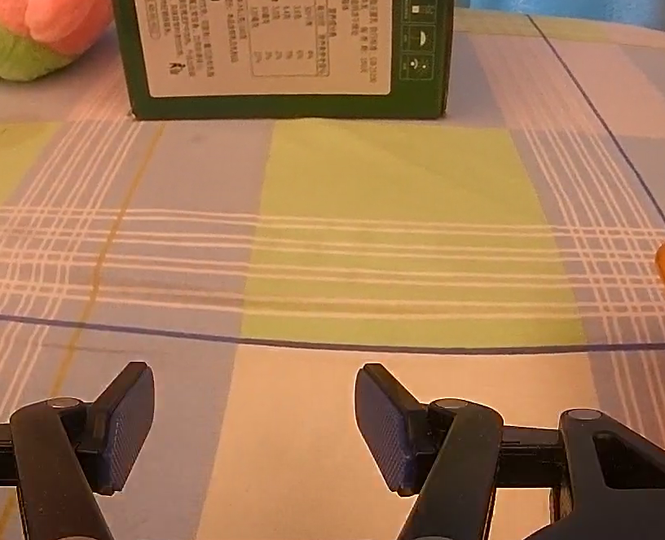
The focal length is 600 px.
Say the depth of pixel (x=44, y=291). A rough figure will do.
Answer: Around 27 cm.
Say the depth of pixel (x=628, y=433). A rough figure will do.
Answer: Around 8 cm.
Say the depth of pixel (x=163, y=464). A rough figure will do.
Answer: Around 21 cm.
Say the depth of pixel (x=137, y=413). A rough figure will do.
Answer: Around 11 cm.
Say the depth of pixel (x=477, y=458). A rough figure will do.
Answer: Around 8 cm.
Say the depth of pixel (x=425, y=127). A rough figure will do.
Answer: Around 37 cm.
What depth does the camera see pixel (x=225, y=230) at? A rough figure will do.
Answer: Somewhere near 30 cm.
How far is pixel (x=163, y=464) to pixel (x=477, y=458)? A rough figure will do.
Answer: I'd say 16 cm.
